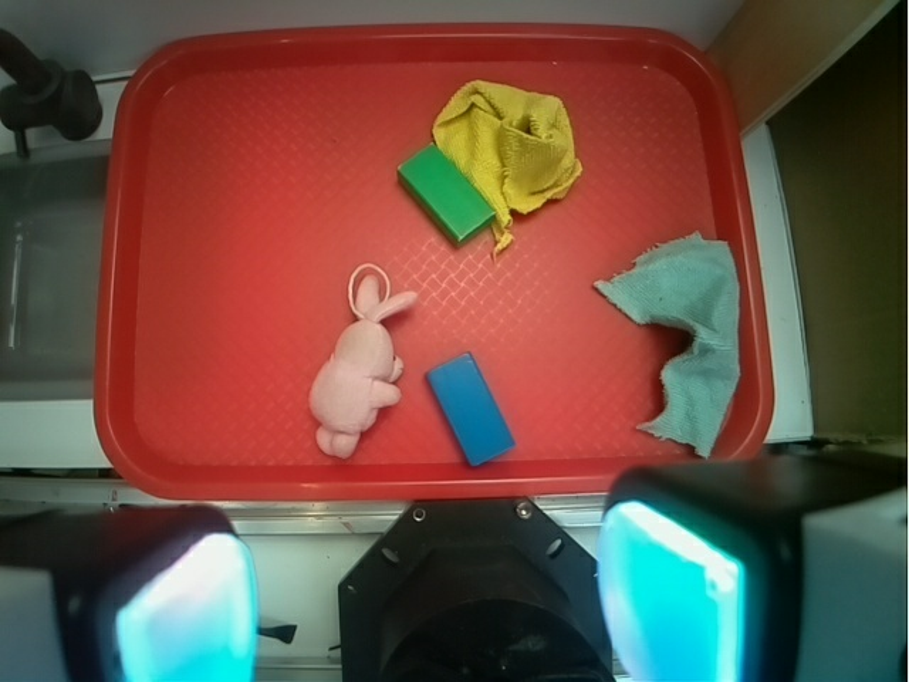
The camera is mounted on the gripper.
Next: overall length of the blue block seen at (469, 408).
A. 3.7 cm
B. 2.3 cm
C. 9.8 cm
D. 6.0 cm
D
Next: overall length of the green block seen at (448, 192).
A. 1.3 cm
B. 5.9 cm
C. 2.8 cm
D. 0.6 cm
B
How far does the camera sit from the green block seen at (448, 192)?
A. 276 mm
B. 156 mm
A
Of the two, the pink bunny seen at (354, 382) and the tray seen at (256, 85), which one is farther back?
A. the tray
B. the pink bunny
A
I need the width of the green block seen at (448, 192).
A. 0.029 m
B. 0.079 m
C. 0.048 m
A
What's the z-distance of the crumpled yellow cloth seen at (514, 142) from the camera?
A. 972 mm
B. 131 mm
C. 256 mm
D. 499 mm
C
